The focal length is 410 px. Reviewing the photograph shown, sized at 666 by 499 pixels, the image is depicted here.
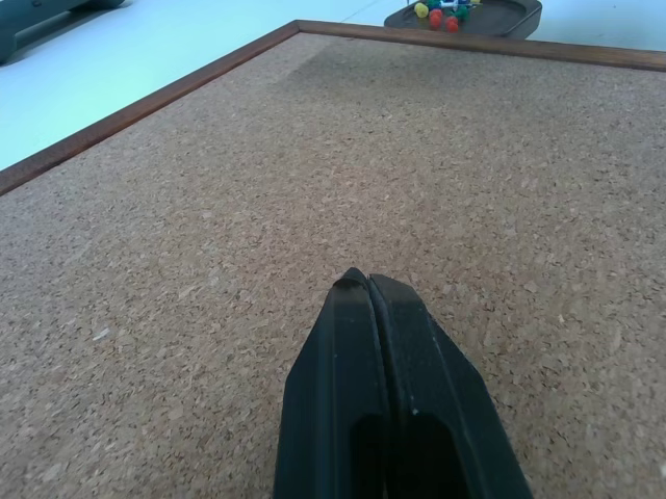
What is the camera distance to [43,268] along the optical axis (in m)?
0.139

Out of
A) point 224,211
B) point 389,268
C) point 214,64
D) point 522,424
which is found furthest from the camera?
point 214,64

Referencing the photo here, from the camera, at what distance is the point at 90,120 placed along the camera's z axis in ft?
0.808

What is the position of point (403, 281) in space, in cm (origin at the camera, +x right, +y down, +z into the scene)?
(2.0, 0.9, 11.8)

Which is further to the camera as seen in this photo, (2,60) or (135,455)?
(2,60)

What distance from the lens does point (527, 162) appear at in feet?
0.493

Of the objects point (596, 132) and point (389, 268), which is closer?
point (389, 268)

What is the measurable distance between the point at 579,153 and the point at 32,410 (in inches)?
7.51

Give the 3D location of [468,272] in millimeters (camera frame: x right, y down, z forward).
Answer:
(39, 6, 117)

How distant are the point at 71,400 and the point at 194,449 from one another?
3.8 centimetres

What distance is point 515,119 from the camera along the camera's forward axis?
17.3 centimetres

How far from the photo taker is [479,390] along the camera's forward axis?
65mm

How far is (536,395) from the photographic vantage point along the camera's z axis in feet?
0.297

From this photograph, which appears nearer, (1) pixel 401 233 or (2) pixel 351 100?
(1) pixel 401 233

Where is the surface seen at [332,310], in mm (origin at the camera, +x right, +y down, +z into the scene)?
(0, 12, 84)

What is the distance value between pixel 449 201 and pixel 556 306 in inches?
1.97

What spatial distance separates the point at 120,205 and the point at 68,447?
0.315 ft

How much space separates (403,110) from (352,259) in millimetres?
97

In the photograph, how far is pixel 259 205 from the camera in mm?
150

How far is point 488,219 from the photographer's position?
0.131 meters

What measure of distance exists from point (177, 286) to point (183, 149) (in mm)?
88

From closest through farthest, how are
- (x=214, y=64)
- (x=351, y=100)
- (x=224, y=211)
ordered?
(x=224, y=211)
(x=351, y=100)
(x=214, y=64)

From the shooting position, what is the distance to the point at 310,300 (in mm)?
116
